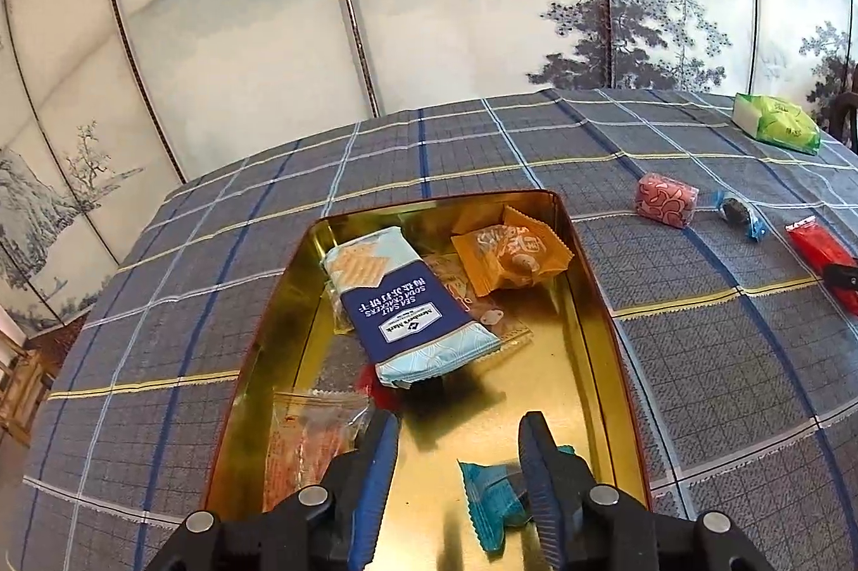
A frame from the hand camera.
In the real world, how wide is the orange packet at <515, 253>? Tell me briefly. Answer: 6 centimeters, roughly.
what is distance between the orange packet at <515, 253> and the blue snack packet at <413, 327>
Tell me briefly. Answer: They're about 8 centimeters apart.
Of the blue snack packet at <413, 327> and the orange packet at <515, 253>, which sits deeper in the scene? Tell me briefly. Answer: The orange packet.
